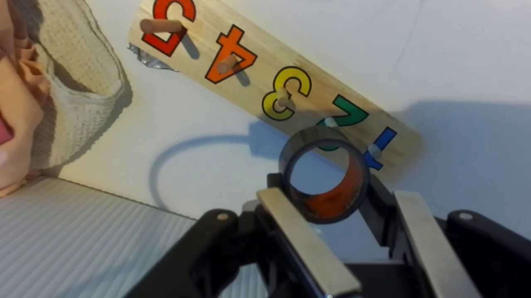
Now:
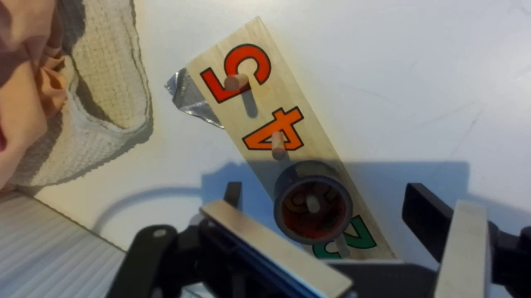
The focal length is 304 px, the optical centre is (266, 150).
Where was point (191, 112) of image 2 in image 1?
[159, 66]
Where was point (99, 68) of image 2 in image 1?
[67, 48]
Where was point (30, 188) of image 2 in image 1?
[51, 169]
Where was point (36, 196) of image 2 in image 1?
[60, 176]
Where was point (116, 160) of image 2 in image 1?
[111, 127]
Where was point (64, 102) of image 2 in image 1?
[49, 86]
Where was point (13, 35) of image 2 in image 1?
out of view
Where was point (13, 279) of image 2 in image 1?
[57, 236]
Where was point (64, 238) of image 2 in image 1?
[91, 202]
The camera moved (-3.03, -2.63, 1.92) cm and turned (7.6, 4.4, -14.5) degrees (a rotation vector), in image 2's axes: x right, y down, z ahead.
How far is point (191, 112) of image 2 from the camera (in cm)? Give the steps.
In image 1: (159, 66)
Lens distortion: small
With the camera's turn undone = (159, 66) rotated by (-7.6, -4.4, 14.5) degrees = (156, 79)
Shift in x = 156 - 191 = -35 px
Pixels from centre = 156 - 266 = -110 px
Depth = (focal length · move right - pixels from centre · move ahead) / shift = (304 · (-3.03) - (-110) · 1.92) / (-35) = (-921.12 - (-211.2)) / (-35) = -709.92 / (-35) = 20.3 cm
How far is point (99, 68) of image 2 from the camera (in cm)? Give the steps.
In image 1: (67, 48)
Lens distortion: small
With the camera's turn undone = (67, 48) rotated by (-7.6, -4.4, 14.5) degrees = (70, 38)
Shift in y = 38 - 68 = -30 px
Pixels from centre = 38 - 150 = -112 px
Depth = (focal length · move down - pixels from centre · move ahead) / shift = (304 · (-2.63) - (-112) · 1.92) / (-30) = (-799.52 - (-215.04)) / (-30) = -584.48 / (-30) = 19.5 cm
